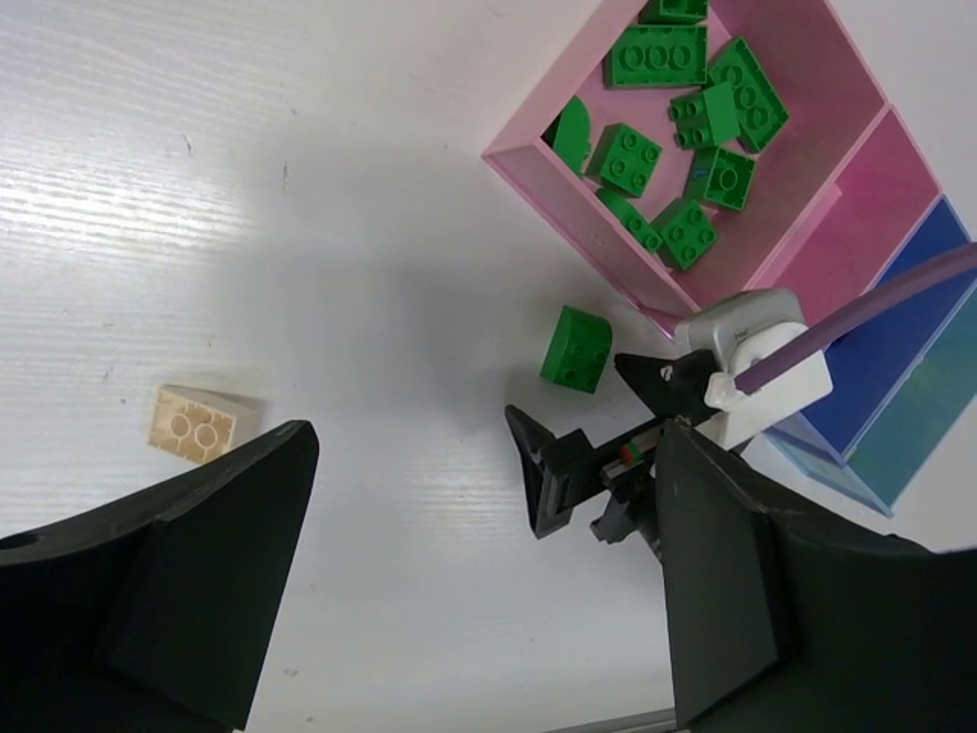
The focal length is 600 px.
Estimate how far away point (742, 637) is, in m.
0.084
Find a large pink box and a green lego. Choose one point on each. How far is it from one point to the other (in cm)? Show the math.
Large pink box: pixel (812, 184), depth ≈ 33.9 cm
Green lego: pixel (765, 115), depth ≈ 37.6 cm
Offset in the image plane ≈ 5.6 cm
Depth offset = 37.6 − 33.9 = 3.7 cm
Straight-line distance = √(offset in the image plane² + depth offset²) = √(5.6² + 3.7²) = 6.7 cm
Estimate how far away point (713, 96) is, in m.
0.336
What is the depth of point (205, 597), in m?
0.099
